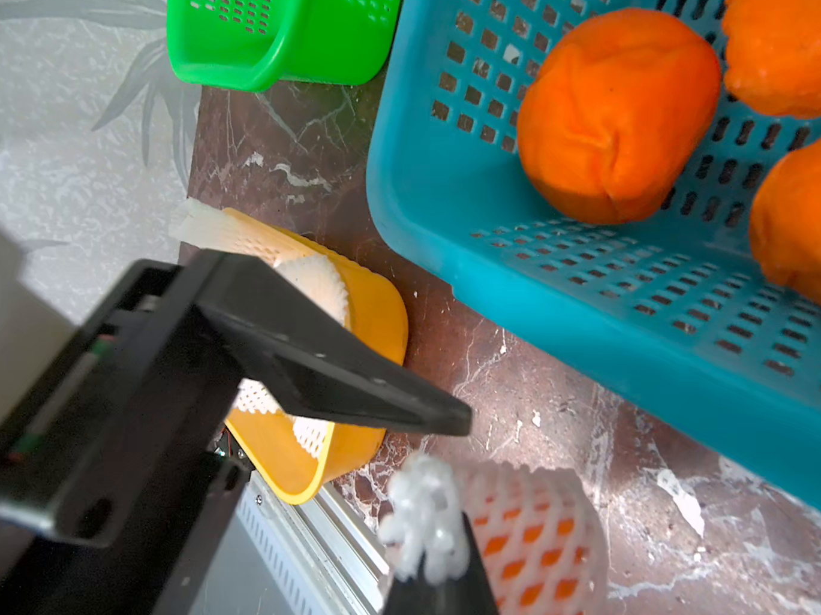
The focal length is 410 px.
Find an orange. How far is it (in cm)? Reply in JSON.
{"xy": [619, 107], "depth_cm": 13.5}
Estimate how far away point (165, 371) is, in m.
0.101
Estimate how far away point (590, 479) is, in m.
0.208
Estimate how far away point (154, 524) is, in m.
0.114
